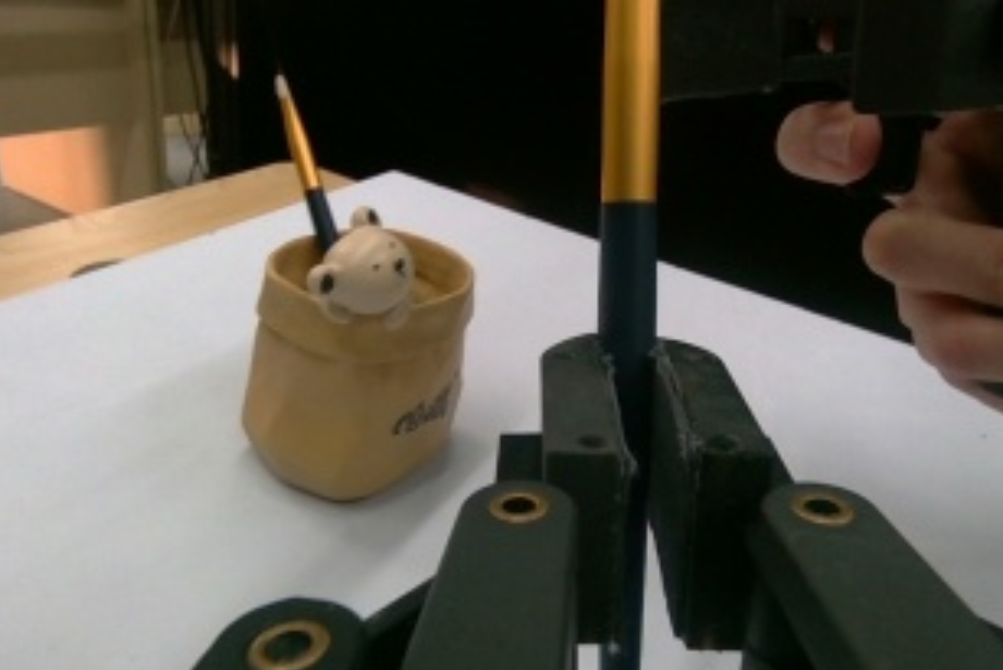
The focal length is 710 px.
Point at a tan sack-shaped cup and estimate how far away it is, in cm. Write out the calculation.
Location: (351, 400)
Endpoints: (255, 347), (458, 379)
Size in pixels = √((458 − 255)² + (379 − 347)²) = 206 px
Physical size ≈ 7.2 cm
Depth = focal length × physical size / size in pixels = 710 × 7.2 / 206 = 24.8 cm
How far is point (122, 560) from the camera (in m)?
0.221
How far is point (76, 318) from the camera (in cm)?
32.4
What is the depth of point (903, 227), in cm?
18.8
